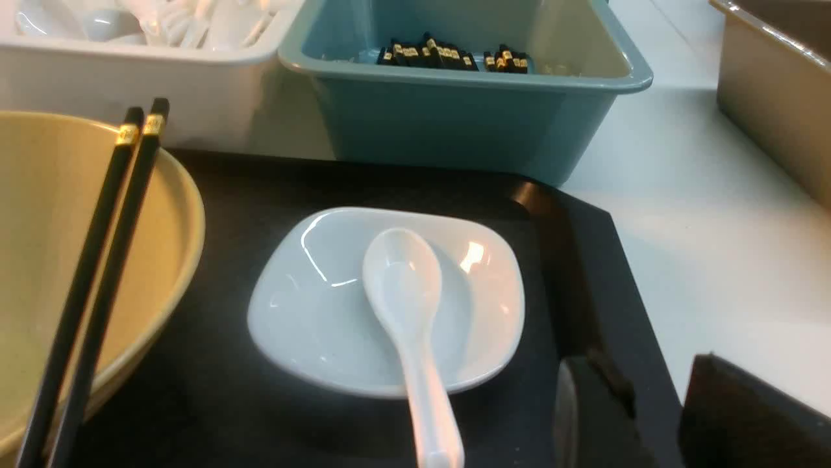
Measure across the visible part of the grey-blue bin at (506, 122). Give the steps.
Actual span ≈ 20.5 cm
Edges: (315, 92), (633, 92)
Span in the image = 633 - 315 = 318 px
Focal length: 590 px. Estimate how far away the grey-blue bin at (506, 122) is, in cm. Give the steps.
Distance = focal length · actual span / span in the image = 590 · 20.5 / 318 = 38.0 cm
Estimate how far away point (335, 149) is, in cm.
43.6
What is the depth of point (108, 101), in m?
0.413
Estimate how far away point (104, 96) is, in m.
0.410
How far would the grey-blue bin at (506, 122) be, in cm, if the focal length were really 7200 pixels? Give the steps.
Distance = focal length · actual span / span in the image = 7200 · 20.5 / 318 = 464.2 cm
